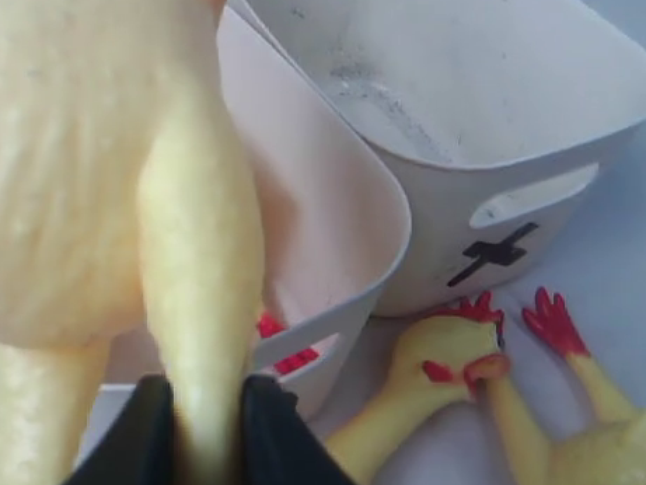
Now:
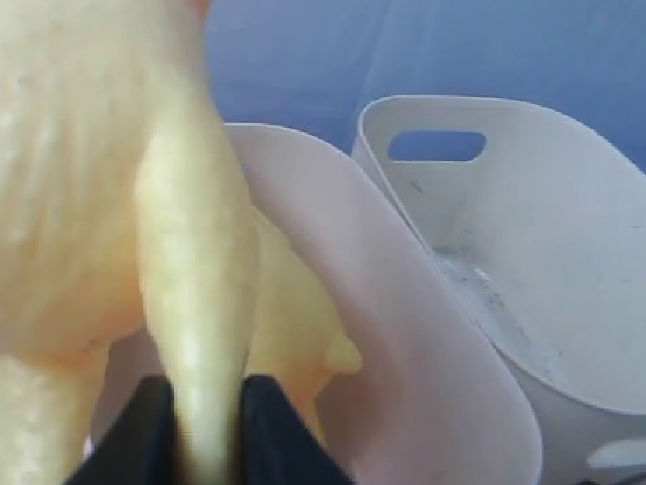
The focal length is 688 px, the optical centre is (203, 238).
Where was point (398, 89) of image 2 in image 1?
out of view
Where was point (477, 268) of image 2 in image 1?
[374, 82]
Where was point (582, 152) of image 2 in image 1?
out of view
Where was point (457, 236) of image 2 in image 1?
[349, 54]
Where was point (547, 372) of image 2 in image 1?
[448, 161]
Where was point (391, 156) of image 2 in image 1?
out of view
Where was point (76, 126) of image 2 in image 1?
moved
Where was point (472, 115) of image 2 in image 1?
out of view
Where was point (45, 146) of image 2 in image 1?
moved
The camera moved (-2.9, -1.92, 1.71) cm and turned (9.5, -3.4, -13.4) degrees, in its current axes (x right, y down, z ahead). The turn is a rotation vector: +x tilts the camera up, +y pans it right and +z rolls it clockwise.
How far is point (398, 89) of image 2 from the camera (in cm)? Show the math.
Same point in image 1: out of view, so can't triangulate
Estimated depth ≈ 66.1 cm
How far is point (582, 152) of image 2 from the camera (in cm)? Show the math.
Same point in image 1: out of view, so can't triangulate
Estimated depth ≈ 47.2 cm
